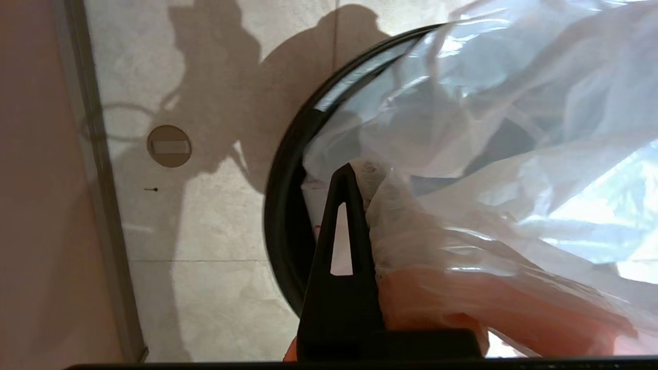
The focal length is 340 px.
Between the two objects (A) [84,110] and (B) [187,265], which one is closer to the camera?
(A) [84,110]

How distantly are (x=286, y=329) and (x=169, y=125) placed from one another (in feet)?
1.267

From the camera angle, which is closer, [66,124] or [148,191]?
[66,124]

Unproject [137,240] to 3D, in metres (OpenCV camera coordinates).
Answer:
(-0.267, 0.072, 0.462)

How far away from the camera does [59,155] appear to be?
338mm

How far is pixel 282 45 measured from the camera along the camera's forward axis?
396 mm

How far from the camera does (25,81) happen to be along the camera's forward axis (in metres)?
0.289

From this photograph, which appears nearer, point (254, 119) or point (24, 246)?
point (24, 246)

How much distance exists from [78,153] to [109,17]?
0.152m

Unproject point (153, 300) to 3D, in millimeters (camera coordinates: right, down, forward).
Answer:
(-277, 177, 523)

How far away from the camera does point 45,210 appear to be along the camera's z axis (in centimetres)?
32.5

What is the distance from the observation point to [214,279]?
19.87 inches

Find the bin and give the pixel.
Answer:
(280,216)

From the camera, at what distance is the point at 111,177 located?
42.2cm

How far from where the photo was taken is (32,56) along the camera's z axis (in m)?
0.295

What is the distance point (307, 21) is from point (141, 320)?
526 millimetres

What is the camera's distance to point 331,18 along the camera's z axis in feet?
1.287

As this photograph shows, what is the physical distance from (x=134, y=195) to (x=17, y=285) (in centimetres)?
16.0
